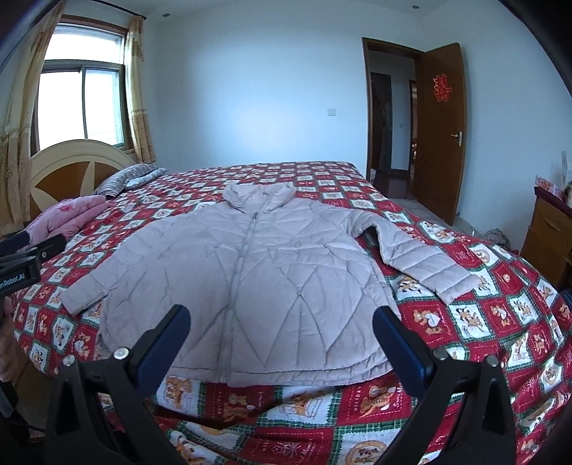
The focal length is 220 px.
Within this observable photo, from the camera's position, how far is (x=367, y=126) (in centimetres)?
207.8

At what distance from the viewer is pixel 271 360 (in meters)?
0.238

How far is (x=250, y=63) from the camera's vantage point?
5.822 ft

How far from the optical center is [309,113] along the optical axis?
2.070 m

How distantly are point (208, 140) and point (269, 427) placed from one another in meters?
2.613

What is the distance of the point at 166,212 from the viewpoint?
78.0cm

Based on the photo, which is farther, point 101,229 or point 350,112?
point 350,112

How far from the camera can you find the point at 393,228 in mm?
477

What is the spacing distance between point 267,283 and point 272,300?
0.036 metres

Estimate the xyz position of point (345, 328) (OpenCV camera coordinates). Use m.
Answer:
(0.086, 0.110, 0.260)

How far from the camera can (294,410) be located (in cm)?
19.5

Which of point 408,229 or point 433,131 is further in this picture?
point 433,131

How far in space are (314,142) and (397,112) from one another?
2.468m

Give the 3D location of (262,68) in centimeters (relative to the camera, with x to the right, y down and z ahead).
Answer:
(-18.6, -189.2, 181.0)

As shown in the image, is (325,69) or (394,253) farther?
(325,69)

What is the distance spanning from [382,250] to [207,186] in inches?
36.27

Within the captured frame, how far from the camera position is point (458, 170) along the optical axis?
1501mm

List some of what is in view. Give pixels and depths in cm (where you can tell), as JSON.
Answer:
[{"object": "wooden cabinet", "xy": [547, 233]}, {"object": "open door", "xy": [443, 132], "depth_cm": 158.8}]
